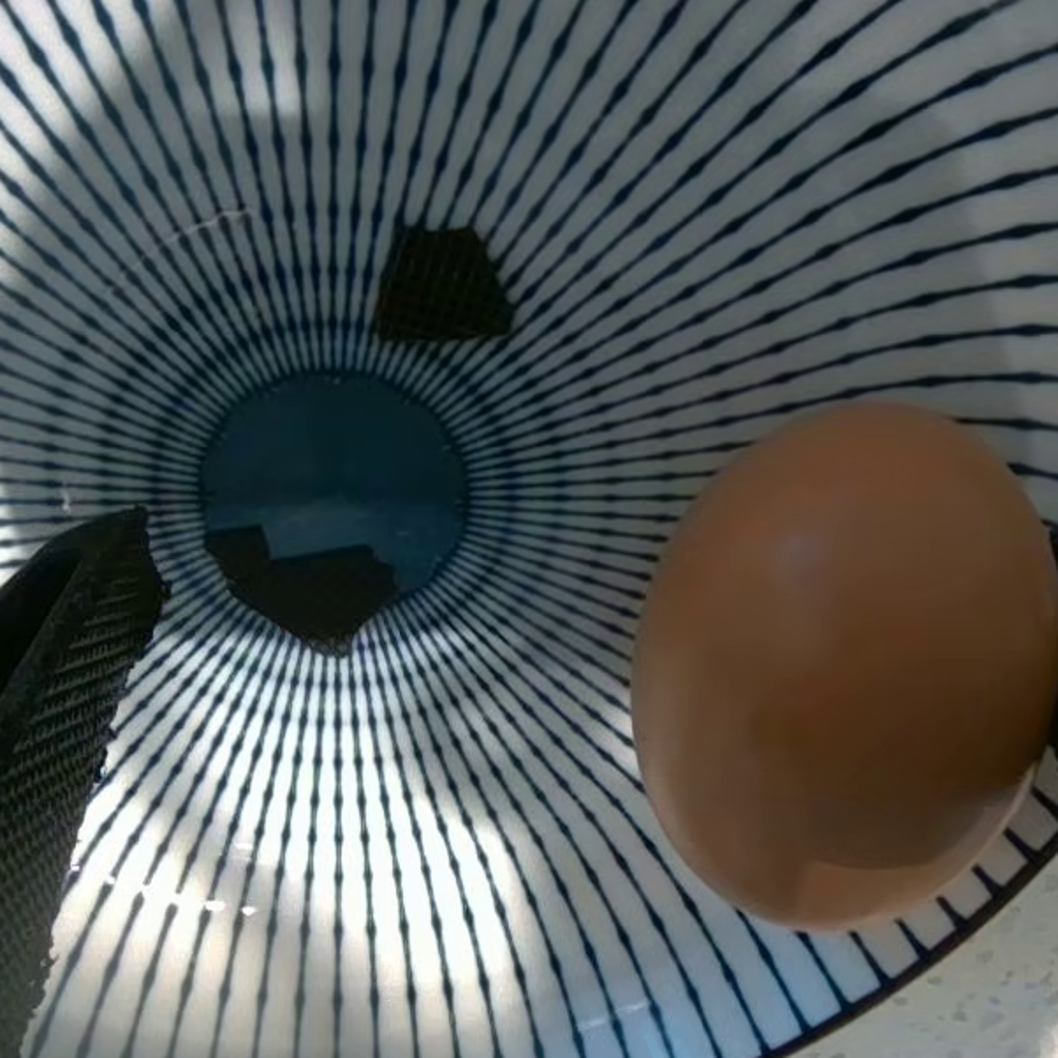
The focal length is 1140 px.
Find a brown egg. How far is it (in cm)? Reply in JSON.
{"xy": [895, 706], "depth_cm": 10.4}
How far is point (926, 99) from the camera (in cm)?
11.2
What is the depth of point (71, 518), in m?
0.14
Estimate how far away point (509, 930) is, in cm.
16.1
